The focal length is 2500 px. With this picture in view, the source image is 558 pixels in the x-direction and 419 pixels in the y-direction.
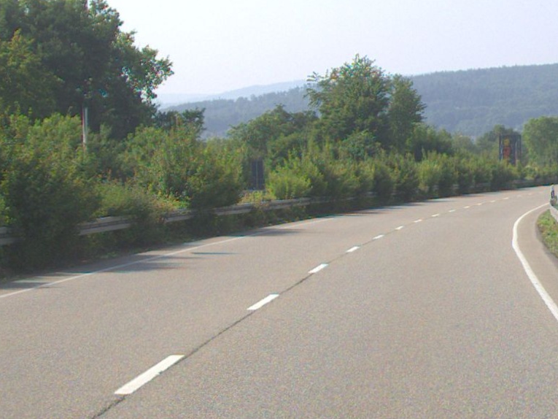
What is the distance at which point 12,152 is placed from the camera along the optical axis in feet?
145

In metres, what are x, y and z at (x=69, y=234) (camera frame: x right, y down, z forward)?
(-3.68, 0.44, 44.35)

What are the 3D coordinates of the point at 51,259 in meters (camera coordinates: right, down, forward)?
(-4.01, 0.87, 44.48)

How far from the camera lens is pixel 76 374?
20.3 meters

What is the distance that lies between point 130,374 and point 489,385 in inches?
121

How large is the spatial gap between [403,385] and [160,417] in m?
3.36

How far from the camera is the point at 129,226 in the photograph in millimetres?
55115

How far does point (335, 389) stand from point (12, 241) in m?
23.6

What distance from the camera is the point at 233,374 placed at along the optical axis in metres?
20.4

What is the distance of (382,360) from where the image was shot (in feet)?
71.1

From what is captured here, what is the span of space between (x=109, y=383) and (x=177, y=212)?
4227 cm

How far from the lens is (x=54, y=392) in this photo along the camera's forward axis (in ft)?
61.0

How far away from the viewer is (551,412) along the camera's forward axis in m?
17.0

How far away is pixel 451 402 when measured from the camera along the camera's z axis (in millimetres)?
17765

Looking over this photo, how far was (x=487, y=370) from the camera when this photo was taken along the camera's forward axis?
67.8ft

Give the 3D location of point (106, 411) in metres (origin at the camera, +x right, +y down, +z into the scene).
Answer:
(-1.17, 1.36, 17.11)
